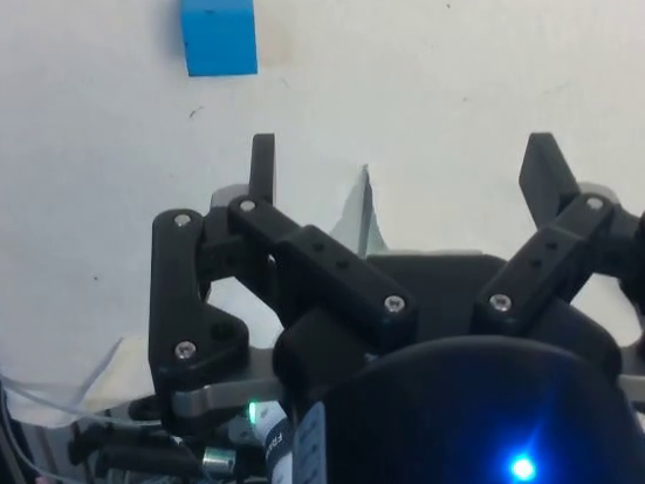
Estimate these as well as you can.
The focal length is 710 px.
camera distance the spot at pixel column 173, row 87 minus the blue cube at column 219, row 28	82 mm
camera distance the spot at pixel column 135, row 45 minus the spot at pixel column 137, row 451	-304 mm
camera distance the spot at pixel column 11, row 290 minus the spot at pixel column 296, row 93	112 mm
